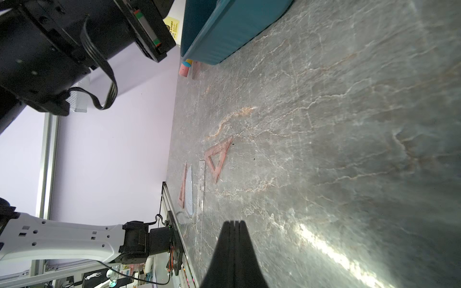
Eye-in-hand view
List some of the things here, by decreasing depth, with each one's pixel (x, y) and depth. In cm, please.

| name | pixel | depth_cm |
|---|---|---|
| pink triangle ruler | [181, 201] | 45.3 |
| pink triangle ruler | [222, 147] | 26.1 |
| teal plastic bin | [212, 31] | 18.7 |

